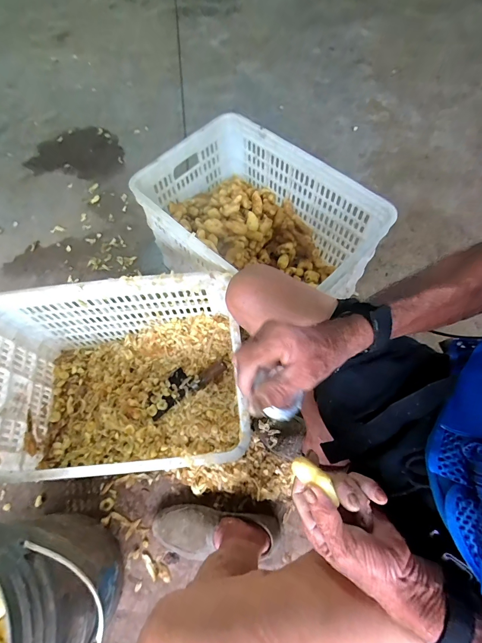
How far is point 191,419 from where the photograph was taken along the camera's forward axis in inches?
27.95

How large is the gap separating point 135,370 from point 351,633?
652 mm

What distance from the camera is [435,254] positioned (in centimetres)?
103.0

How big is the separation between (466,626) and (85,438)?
2.444 ft

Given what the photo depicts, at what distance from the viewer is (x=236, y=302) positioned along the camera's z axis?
50.5 centimetres

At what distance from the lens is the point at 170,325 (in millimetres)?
788

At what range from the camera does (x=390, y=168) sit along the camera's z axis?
3.720 feet

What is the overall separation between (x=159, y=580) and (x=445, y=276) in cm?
77.8

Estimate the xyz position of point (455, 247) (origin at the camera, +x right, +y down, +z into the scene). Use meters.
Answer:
(0.684, -0.232, 1.044)

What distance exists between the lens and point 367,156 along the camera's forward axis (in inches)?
46.61

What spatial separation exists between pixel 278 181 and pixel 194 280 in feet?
1.463

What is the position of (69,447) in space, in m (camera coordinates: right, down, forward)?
(-0.417, 0.307, 0.744)

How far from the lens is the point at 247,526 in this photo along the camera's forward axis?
60.1 centimetres

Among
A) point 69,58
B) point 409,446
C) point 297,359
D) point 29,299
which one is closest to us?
point 297,359

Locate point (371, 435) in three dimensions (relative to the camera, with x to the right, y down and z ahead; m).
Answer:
(0.171, 0.151, 0.409)

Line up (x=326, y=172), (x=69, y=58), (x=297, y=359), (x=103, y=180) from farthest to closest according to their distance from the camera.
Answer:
1. (x=69, y=58)
2. (x=103, y=180)
3. (x=326, y=172)
4. (x=297, y=359)

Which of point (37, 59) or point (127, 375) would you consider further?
point (37, 59)

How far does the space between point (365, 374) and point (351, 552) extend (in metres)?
0.221

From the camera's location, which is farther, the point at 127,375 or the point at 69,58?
the point at 69,58

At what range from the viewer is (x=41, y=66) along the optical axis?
164.7cm

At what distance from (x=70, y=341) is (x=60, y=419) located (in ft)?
0.665

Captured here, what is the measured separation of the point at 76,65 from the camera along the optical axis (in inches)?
63.54

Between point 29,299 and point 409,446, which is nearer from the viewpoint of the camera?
point 409,446
